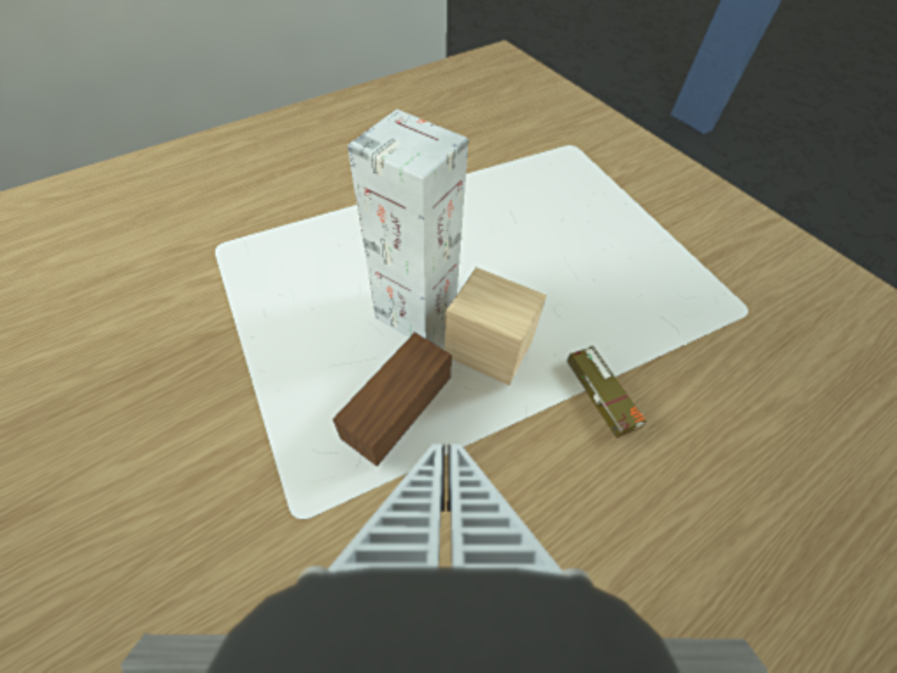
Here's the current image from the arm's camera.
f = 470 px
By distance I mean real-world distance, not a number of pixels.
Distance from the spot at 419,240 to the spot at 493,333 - 0.070 m
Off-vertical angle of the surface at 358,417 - 90 degrees
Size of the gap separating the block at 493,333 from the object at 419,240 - 0.011 m
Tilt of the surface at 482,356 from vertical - 0 degrees
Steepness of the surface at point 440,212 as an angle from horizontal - 90 degrees
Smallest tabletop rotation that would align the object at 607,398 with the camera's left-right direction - 67 degrees
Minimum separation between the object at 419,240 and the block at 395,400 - 0.009 m
